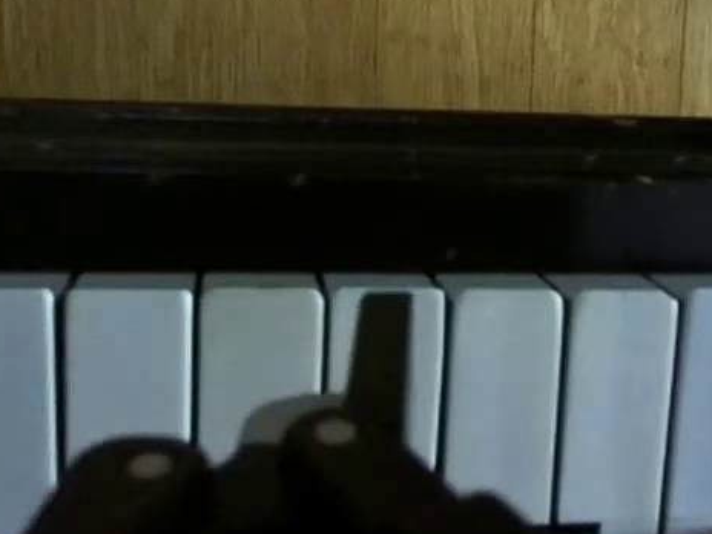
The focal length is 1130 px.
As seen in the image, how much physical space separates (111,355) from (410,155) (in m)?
0.072

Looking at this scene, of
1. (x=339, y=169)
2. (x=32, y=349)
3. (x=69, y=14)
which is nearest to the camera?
(x=32, y=349)

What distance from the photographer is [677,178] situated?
0.231 metres

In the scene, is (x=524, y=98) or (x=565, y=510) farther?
(x=524, y=98)

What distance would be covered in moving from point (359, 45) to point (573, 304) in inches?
29.37

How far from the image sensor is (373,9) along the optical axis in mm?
929

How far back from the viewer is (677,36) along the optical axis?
96.3cm

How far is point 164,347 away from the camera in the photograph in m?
0.205

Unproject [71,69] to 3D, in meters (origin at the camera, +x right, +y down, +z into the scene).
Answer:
(-0.226, -0.158, 0.911)

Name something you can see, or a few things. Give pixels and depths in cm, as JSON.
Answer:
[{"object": "white keys", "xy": [614, 378], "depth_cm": 21.7}]

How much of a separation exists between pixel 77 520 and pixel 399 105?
0.856 m

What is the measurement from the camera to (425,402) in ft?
0.702

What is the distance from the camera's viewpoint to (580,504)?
0.222 m

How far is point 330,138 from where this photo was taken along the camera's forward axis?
0.237 metres

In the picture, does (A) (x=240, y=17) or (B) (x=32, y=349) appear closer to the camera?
(B) (x=32, y=349)

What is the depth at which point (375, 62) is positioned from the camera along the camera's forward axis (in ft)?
3.072

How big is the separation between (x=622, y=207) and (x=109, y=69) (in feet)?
2.442

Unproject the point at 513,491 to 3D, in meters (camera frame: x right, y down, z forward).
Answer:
(0.031, 0.044, 0.220)
